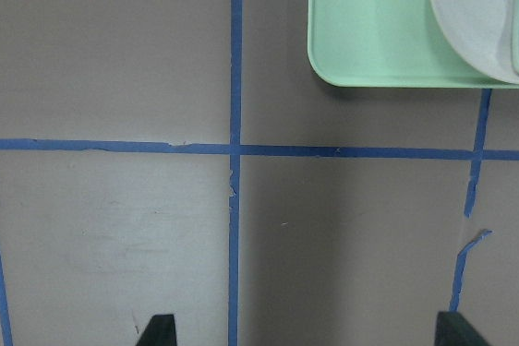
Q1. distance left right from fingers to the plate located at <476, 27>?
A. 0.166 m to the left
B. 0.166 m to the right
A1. B

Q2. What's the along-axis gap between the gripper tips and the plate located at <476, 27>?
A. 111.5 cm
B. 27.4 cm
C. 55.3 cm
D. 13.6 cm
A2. B

